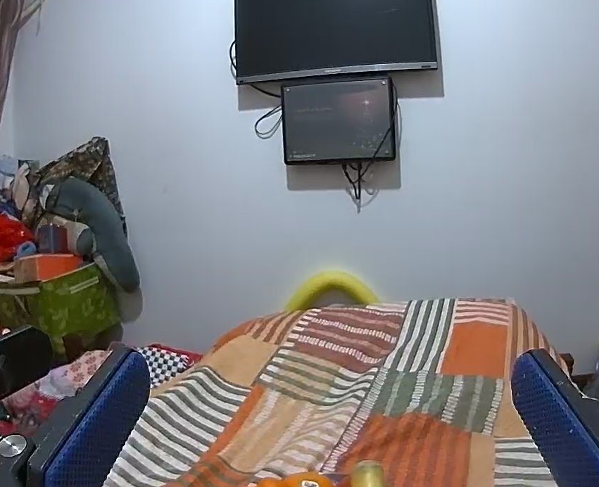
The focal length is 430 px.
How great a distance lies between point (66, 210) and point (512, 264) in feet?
5.797

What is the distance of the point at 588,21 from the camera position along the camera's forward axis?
46.91 inches

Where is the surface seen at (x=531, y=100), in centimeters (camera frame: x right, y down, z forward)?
(81.2, -50.2, 131.6)

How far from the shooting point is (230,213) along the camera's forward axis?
1.670 m

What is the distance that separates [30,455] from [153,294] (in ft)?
6.104

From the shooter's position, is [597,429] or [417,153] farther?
[417,153]

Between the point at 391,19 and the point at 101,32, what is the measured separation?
4.221ft

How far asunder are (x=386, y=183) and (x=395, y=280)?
356 mm

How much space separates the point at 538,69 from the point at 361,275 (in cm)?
100.7

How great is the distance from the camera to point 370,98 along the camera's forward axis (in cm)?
138.7

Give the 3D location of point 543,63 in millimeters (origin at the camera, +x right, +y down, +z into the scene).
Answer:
(859, -641, 1278)

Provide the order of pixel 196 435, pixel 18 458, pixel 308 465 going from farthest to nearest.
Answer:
pixel 196 435 → pixel 308 465 → pixel 18 458

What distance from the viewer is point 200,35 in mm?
1567

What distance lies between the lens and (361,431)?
58.1cm

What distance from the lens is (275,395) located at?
0.691 m

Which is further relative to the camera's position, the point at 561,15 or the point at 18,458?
the point at 561,15

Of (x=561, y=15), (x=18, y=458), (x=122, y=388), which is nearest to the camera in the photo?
(x=18, y=458)

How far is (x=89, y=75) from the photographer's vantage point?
1721 millimetres

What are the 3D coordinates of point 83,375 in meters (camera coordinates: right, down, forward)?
(-0.628, 0.381, 1.109)

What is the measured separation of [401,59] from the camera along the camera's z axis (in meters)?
1.344

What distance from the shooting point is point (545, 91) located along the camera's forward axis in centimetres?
129.6

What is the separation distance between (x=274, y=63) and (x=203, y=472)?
1331mm
